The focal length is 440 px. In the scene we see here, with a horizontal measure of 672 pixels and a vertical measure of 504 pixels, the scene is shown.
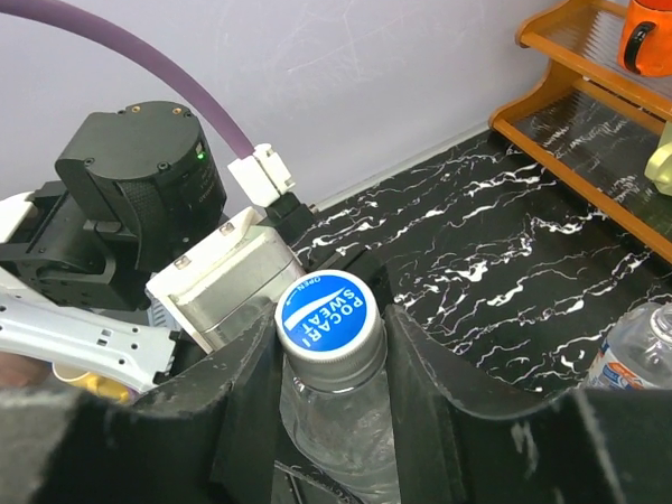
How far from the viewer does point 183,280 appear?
0.494ft

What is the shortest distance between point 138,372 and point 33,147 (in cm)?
34.6

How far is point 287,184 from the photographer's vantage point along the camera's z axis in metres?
0.166

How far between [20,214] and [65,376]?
0.341 metres

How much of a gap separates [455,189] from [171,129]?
1.842 feet

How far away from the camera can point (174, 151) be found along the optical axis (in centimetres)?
20.4

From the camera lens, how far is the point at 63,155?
204 millimetres

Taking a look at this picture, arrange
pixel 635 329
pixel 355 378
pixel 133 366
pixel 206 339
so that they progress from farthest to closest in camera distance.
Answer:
1. pixel 133 366
2. pixel 635 329
3. pixel 206 339
4. pixel 355 378

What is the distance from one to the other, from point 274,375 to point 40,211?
247 millimetres

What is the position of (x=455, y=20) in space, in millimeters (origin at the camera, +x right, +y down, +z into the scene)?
(183, -354, 668)

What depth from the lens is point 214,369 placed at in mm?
91

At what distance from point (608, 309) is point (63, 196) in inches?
22.66

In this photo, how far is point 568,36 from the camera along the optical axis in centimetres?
62.9

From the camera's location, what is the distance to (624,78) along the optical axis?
53.7 cm

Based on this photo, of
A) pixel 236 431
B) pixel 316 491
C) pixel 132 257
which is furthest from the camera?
pixel 316 491

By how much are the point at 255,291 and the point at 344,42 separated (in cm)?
56.9

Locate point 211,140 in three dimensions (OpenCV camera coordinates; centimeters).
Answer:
(-18.4, -16.4, 64.8)

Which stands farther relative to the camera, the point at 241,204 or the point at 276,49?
the point at 241,204

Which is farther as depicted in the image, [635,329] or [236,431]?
[635,329]

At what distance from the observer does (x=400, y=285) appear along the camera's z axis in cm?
61.9

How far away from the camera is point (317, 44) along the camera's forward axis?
2.006 ft

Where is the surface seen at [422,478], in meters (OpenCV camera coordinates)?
(0.016, 0.041, 0.077)

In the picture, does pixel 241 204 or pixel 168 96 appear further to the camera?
pixel 241 204
